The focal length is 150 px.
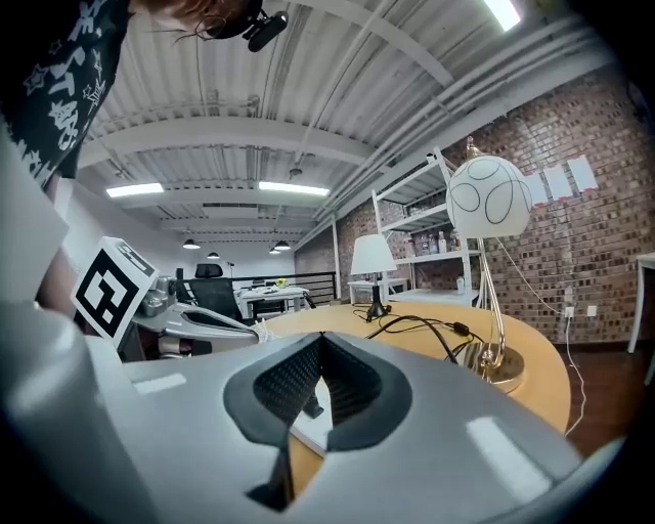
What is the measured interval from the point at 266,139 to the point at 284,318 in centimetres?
181.0

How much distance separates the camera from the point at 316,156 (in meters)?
2.154

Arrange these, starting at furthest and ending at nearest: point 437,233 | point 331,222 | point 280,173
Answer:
point 331,222
point 280,173
point 437,233

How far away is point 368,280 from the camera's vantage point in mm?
2226

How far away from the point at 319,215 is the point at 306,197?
0.866 metres

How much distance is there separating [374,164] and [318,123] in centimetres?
95.1

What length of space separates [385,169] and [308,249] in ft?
12.002

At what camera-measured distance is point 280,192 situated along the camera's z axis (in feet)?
9.509

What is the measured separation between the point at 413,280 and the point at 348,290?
1.664 m

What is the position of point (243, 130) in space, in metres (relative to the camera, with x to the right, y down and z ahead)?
(-0.905, -1.370, 1.252)

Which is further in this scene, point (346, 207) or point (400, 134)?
point (346, 207)

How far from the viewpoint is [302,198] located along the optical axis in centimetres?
307.9

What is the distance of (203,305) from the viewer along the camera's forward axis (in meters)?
1.221

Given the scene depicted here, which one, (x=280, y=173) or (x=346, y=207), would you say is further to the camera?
(x=346, y=207)

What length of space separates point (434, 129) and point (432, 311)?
82.97 inches

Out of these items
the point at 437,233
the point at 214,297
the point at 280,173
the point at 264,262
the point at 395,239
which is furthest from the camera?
the point at 264,262

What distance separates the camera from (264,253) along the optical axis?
15.599 ft

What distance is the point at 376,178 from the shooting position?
7.991 feet

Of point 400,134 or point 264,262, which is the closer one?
point 400,134

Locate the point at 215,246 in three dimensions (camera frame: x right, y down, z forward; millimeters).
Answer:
(-3446, -350, 4136)

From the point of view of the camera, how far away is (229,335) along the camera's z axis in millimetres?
136

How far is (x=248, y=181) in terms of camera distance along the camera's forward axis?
2.478 meters

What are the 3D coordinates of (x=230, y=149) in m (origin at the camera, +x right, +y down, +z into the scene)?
(-1.361, -1.523, 1.700)
